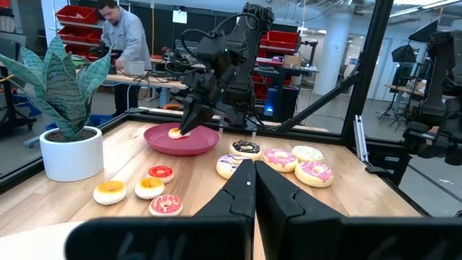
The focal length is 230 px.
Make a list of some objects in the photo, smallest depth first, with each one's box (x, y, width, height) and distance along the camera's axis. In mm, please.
- white frosted donut: [149, 194, 34, 23]; 356 mm
- white frosted donut: [93, 181, 34, 24]; 369 mm
- white frosted donut: [134, 178, 31, 21]; 391 mm
- green potted plant: [0, 36, 110, 145]; 398 mm
- white plant pot: [40, 126, 64, 56]; 402 mm
- small red donut: [148, 165, 26, 18]; 444 mm
- white frosted donut: [295, 162, 39, 26]; 491 mm
- white frosted donut: [263, 149, 35, 24]; 540 mm
- white frosted donut: [229, 140, 32, 20]; 562 mm
- white frosted donut: [292, 146, 31, 16]; 588 mm
- magenta plate: [144, 123, 75, 33]; 646 mm
- red plastic bin: [56, 5, 41, 20]; 3602 mm
- red plastic bin: [58, 27, 34, 16]; 3626 mm

